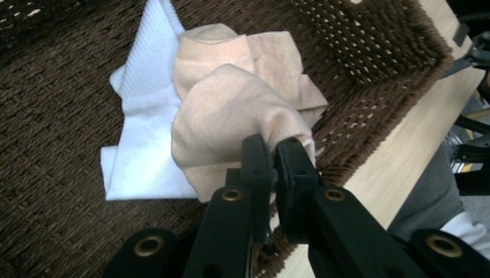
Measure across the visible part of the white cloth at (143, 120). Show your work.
Actual size ≈ 14.6 cm
Opposite edges: (137, 33), (149, 199)
Size in the image = √((149 − 137)² + (199 − 33)²) = 166 px
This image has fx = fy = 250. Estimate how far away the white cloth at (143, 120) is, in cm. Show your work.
Depth = focal length × actual size / size in the image = 250 × 14.6 / 166 = 22.0 cm
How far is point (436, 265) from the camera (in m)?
0.052
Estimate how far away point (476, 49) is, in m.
0.308
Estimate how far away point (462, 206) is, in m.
0.466
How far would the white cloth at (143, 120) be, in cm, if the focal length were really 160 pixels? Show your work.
Depth = focal length × actual size / size in the image = 160 × 14.6 / 166 = 14.1 cm
